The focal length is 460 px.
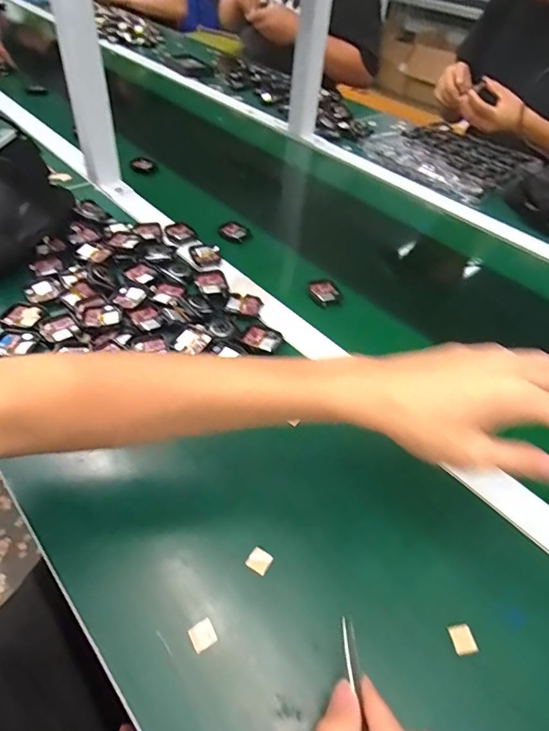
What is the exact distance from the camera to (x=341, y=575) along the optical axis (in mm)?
399

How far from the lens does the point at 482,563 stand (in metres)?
0.360

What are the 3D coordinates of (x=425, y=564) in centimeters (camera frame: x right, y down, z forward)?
(12.5, 16.5, 37.8)

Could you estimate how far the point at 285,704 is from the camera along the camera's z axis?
288 mm

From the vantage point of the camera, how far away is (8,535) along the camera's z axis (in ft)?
3.570

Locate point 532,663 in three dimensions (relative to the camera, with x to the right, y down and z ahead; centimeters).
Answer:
(17.7, 20.5, 31.4)

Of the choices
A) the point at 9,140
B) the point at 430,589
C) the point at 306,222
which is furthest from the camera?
the point at 306,222

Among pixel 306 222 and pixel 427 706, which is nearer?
pixel 427 706

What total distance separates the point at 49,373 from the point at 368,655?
1.056 feet

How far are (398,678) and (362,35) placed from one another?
1.501 metres

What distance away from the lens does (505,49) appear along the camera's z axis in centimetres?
104.4

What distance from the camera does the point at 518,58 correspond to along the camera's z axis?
1041 mm

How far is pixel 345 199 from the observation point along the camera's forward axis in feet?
4.234

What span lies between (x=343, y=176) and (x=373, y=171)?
0.192 metres

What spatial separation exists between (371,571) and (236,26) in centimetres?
155.2

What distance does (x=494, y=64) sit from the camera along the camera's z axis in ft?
3.506

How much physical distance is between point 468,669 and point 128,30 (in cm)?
173.1

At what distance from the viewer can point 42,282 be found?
0.543 meters

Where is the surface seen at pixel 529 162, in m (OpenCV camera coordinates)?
(0.517, -0.412, 0.927)

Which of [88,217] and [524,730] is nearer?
[524,730]

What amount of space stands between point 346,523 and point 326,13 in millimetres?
884

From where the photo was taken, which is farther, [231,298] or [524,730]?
[231,298]

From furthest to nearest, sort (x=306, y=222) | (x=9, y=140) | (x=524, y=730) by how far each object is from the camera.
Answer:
1. (x=306, y=222)
2. (x=9, y=140)
3. (x=524, y=730)
